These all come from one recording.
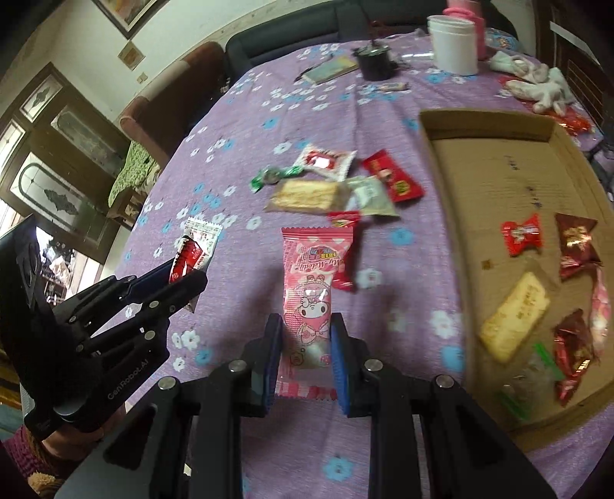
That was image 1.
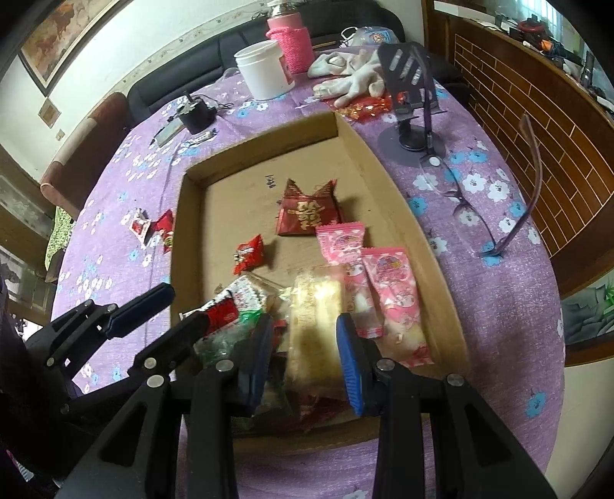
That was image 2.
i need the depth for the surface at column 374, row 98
27.3 cm
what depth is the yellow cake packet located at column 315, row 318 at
14.8 cm
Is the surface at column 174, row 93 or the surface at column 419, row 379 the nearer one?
the surface at column 419, row 379
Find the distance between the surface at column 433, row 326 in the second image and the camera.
15.2 cm
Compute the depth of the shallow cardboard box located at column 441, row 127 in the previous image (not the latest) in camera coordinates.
19.7 cm
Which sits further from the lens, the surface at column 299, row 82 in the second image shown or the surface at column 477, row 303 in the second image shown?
the surface at column 299, row 82 in the second image shown
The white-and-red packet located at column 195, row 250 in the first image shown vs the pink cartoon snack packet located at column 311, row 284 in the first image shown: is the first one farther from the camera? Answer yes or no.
yes
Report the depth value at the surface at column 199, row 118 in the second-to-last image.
115.7 cm
